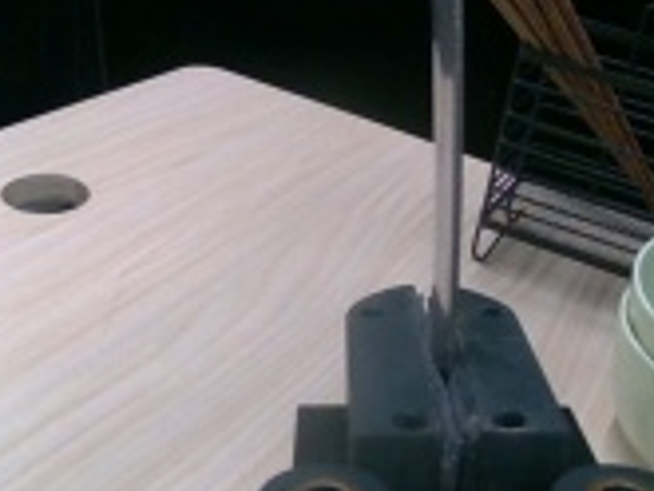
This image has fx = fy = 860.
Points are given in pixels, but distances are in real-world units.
The Euclidean distance from point <156, 326> to point <410, 180> measures 240mm.
The Euclidean distance from point <259, 211> to point <529, 247> measures 166mm.
The Euclidean distance from point <5, 310> to point <140, 25> measures 1263mm.
The estimated depth of point <25, 61> from the camera is 1592mm.
